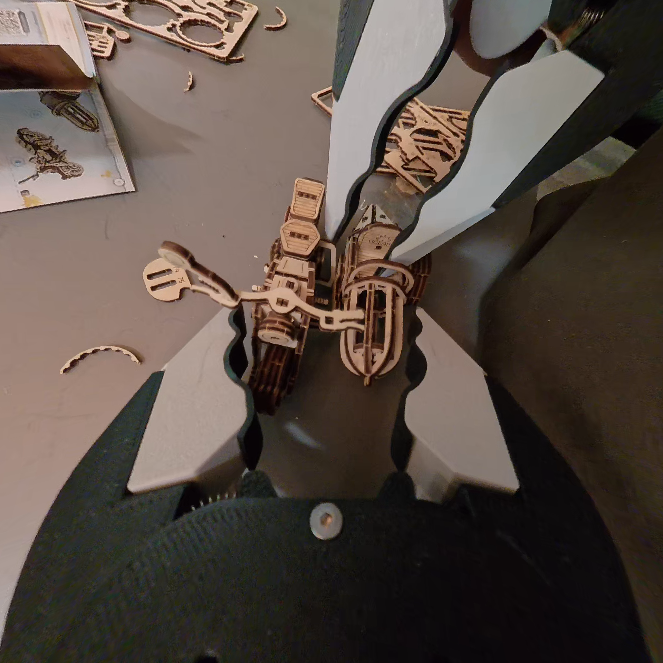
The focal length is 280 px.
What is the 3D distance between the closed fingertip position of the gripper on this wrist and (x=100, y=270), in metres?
0.13

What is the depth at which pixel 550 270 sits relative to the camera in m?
0.15

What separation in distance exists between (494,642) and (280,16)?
414 mm

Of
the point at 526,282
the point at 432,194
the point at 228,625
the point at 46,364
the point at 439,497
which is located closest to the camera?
the point at 228,625

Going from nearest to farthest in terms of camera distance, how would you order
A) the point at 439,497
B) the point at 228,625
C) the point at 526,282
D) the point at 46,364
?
the point at 228,625, the point at 439,497, the point at 46,364, the point at 526,282

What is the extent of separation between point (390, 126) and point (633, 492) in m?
0.16

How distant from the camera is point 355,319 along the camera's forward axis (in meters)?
0.10

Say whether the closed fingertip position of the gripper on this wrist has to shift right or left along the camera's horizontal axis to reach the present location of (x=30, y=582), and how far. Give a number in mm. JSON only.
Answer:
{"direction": "left", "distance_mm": 50}

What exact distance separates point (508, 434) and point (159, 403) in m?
0.09

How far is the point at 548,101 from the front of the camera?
83mm

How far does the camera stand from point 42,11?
0.20 metres

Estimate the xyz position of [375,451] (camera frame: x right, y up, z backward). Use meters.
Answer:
(0.024, -0.065, -0.151)

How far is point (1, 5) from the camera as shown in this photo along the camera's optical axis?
0.642ft

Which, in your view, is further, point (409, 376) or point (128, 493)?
point (409, 376)

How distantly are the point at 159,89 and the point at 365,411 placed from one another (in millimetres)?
270

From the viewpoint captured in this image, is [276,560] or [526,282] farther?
[526,282]

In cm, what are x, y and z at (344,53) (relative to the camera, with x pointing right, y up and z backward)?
(0.4, 9.4, -9.5)

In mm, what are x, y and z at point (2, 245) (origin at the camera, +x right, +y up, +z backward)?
(-174, 46, -147)

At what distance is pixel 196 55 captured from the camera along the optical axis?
8.79 inches

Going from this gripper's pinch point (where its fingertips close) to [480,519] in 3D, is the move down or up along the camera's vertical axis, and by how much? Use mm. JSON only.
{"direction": "down", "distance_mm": 51}

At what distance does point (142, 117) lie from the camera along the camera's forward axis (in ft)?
0.63

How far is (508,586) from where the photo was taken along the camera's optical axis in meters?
0.04

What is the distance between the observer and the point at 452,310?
19.2cm

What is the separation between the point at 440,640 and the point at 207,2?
40.7cm

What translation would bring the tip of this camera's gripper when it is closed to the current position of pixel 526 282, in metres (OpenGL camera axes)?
(0.110, 0.013, -0.005)

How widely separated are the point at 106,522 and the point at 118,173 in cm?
20.0

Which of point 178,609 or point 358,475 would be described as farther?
point 358,475
